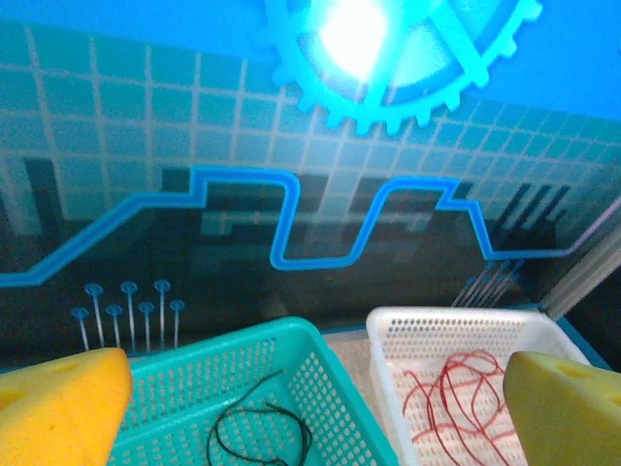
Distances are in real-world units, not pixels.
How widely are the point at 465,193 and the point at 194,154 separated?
35.7 cm

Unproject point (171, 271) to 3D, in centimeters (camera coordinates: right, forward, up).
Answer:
(-16.4, 44.5, -4.6)

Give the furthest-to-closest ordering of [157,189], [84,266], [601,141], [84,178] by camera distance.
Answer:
[601,141], [84,266], [157,189], [84,178]

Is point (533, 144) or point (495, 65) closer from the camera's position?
point (495, 65)

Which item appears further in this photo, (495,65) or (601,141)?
(601,141)

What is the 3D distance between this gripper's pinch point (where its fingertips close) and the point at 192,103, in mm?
290

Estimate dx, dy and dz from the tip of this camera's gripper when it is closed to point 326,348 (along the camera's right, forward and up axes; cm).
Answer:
(1.9, 37.8, -11.0)

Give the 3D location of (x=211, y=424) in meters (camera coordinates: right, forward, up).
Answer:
(-0.123, 0.464, -0.238)

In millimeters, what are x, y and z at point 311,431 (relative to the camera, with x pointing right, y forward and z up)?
(2, 474, -251)

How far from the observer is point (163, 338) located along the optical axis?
0.523 m

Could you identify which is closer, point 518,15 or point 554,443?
point 554,443

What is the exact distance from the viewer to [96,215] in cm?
36.6

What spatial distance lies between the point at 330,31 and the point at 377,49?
0.164ft

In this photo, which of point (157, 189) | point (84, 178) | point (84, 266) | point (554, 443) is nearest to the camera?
point (554, 443)

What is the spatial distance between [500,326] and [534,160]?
271 millimetres

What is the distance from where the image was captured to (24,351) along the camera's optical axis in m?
0.459

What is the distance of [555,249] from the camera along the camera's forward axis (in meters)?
0.691

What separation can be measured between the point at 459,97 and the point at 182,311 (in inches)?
16.63

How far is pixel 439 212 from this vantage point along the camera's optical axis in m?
0.521

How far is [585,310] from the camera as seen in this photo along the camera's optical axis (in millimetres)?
778

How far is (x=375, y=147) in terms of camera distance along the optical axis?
414mm

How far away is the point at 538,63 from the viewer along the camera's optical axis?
0.402 m

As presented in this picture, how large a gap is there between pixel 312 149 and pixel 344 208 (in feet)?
0.326

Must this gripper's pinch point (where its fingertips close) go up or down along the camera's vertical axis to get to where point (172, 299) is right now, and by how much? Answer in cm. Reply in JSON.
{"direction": "down", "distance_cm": 5.1}

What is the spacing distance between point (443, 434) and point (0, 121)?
0.613 m

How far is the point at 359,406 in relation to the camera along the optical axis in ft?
1.395

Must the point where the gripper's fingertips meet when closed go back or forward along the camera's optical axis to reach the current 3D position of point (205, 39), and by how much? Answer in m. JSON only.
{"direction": "forward", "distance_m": 0.199}
